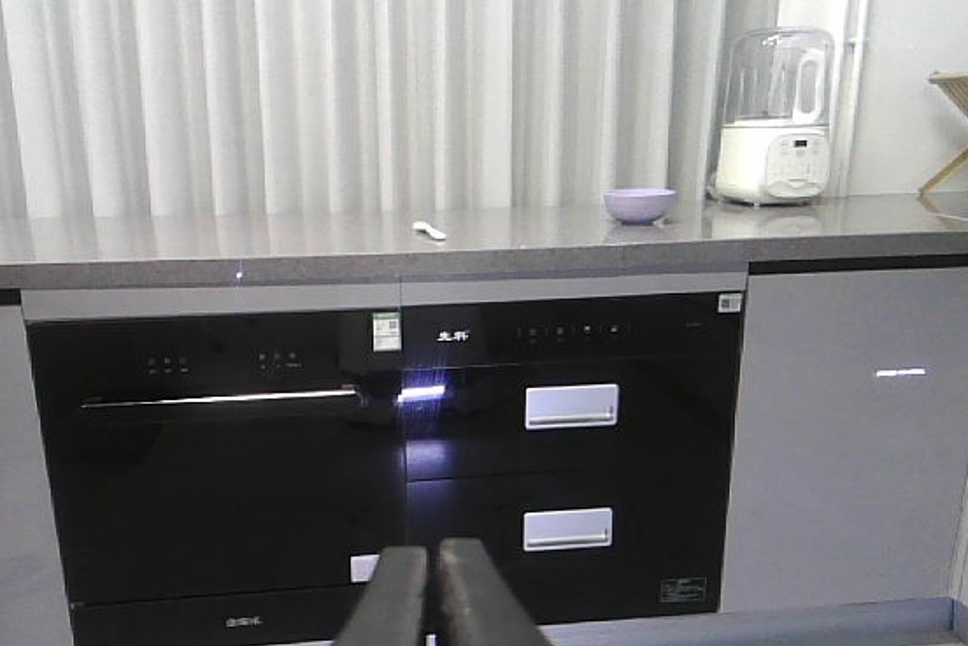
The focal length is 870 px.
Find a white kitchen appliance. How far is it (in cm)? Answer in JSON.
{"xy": [774, 148], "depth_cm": 182.8}
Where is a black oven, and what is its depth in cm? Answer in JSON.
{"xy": [241, 459], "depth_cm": 145.7}
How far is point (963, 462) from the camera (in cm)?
162.5
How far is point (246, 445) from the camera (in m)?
1.452
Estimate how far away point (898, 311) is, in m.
1.514
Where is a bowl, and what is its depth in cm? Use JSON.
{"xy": [630, 204], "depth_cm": 161.1}
